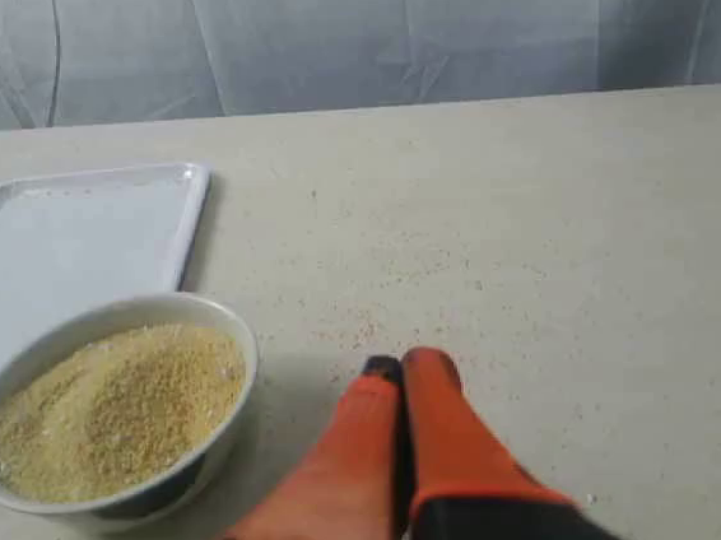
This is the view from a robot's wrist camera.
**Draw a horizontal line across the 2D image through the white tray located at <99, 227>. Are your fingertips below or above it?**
Below.

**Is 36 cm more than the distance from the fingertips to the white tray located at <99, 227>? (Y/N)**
N.

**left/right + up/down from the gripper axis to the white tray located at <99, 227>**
Left by 23.2 cm, then down by 9.6 cm.

